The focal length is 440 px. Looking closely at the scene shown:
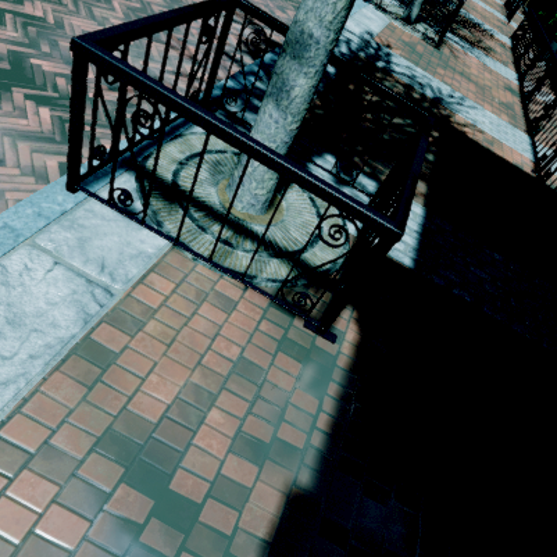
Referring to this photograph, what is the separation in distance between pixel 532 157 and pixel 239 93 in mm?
5722

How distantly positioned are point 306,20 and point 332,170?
206cm

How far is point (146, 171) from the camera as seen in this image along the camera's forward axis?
3576mm

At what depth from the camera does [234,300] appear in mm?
3083

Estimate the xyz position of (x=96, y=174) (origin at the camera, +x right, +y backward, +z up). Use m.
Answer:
(-1.32, -3.34, 0.75)

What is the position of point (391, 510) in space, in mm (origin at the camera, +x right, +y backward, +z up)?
(651, -2477, -1336)

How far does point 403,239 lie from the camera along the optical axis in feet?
14.4

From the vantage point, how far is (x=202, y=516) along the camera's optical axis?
2.11 metres

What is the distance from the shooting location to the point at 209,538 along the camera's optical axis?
2.07 metres

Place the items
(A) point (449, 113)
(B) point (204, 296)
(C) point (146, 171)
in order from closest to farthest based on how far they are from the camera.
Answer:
(B) point (204, 296) < (C) point (146, 171) < (A) point (449, 113)

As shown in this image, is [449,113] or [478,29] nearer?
[449,113]

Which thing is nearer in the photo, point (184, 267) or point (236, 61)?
point (184, 267)

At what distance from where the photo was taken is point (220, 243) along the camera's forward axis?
3.35 metres

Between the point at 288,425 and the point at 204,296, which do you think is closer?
the point at 288,425

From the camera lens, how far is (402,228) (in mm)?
2445

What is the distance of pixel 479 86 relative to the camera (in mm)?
9766

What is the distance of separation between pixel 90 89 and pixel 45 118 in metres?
0.70

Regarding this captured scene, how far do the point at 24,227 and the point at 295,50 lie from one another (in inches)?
79.2

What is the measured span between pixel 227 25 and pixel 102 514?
388cm

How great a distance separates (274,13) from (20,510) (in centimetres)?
817

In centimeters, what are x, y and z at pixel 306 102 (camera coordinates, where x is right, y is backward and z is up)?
(20, -312, 122)

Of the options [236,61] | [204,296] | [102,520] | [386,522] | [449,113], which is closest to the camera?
[102,520]

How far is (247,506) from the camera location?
2216 mm
